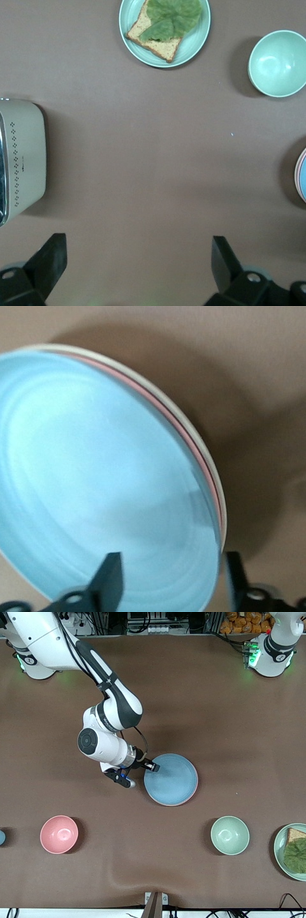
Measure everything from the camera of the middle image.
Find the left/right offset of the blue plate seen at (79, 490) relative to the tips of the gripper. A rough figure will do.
3 inches to the left

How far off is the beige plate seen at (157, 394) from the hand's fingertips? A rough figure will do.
about 3 inches

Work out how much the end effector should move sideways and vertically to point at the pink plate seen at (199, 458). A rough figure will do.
1 inch to the right, 2 inches up

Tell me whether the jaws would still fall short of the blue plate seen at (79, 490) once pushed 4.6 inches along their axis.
no

